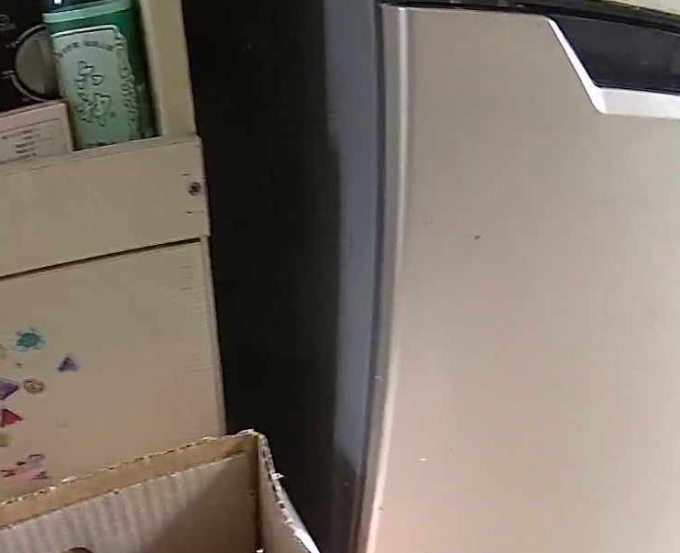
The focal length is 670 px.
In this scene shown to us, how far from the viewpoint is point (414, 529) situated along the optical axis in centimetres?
38.9

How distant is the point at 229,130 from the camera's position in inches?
19.39

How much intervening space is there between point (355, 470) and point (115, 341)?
6.22 inches

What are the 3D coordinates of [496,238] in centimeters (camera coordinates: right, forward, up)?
(7.2, 30.8, 1.9)

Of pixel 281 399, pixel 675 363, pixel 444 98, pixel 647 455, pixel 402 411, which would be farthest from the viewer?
pixel 281 399

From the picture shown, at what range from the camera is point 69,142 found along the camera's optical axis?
0.351 meters

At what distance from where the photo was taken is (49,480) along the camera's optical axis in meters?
0.393

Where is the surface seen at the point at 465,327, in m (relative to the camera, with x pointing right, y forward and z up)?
(0.060, 0.326, -0.023)

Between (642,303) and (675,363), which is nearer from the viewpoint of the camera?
(642,303)

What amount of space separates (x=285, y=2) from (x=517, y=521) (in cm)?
35.2

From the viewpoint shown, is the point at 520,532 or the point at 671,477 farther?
the point at 671,477

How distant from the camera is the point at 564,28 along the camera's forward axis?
0.272m

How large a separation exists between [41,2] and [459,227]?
264 mm

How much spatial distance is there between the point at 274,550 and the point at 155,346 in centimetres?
13.9

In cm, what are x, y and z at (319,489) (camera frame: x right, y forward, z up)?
(-1.2, 47.3, -15.1)

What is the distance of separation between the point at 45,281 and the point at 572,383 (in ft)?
0.969

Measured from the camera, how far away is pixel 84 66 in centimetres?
33.7

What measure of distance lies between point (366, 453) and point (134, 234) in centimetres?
17.3

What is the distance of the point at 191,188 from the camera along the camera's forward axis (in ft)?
1.155

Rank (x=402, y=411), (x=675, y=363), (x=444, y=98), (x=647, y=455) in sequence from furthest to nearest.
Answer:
(x=647, y=455) > (x=675, y=363) > (x=402, y=411) > (x=444, y=98)

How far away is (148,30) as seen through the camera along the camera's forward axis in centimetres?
33.0

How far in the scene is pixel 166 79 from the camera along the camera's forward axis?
0.337m

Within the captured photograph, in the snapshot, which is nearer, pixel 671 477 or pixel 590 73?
pixel 590 73
